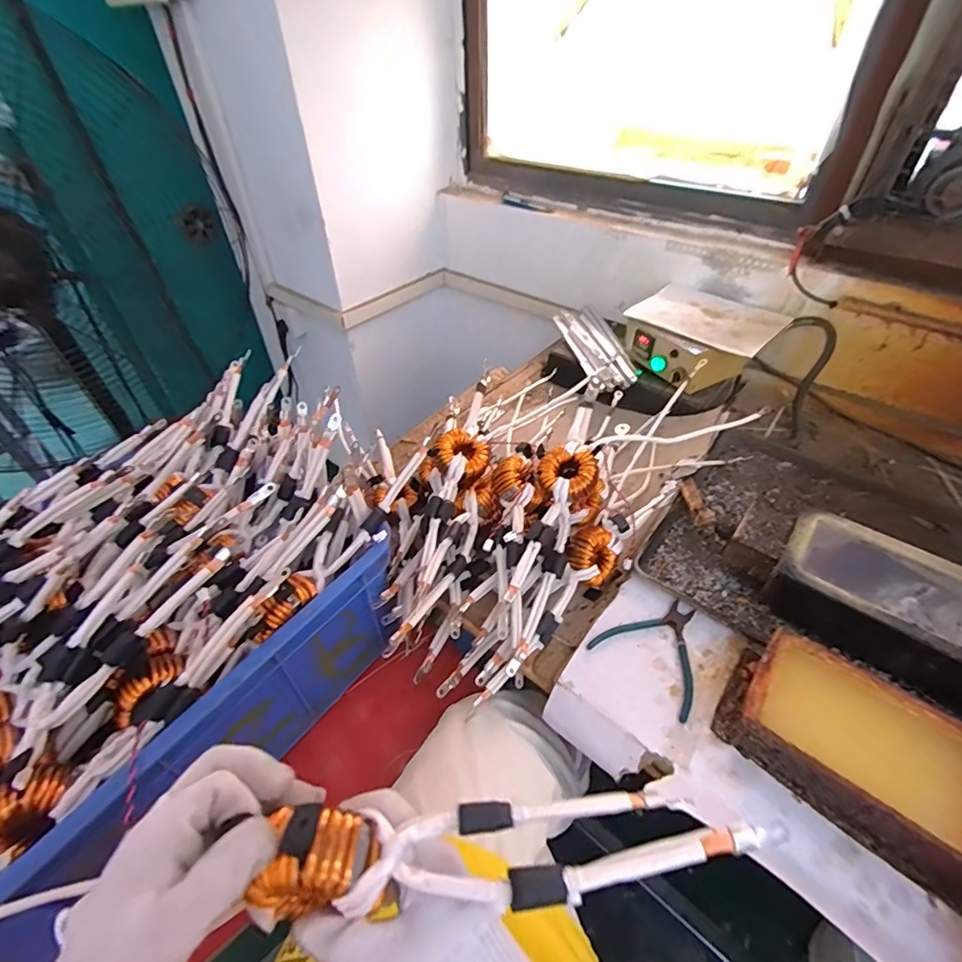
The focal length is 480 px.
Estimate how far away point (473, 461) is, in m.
0.668
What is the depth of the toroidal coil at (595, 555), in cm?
64.2
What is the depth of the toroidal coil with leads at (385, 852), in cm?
27.3
